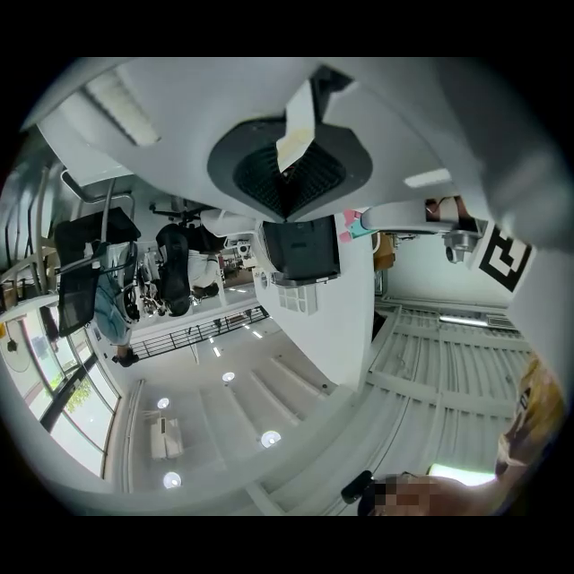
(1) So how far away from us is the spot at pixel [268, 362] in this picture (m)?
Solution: approx. 6.2 m
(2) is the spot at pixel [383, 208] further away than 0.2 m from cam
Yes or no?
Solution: no
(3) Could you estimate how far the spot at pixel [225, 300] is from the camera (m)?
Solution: approx. 5.2 m
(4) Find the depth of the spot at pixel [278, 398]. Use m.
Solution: approx. 4.3 m
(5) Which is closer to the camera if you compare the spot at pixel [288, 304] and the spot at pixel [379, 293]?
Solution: the spot at pixel [379, 293]
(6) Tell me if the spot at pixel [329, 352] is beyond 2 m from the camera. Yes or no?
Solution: yes
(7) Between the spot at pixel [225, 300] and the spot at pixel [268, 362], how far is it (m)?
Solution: approx. 3.7 m
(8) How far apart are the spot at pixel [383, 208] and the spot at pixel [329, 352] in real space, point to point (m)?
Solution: approx. 2.9 m
